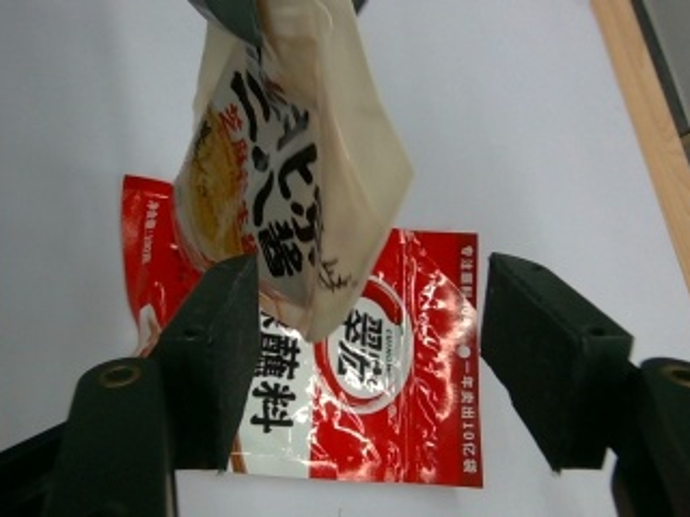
Depth reading at the spot at [566, 352]? Report lengths in cm. Reply in plain English.
=> Roughly 7.1 cm.
Depth reading at the spot at [48, 126]? Report lengths in cm. Reply in plain English.
=> Roughly 26.6 cm.
Depth reading at the spot at [589, 261]? Report lengths in cm. Reply in plain English.
=> Roughly 37.1 cm.
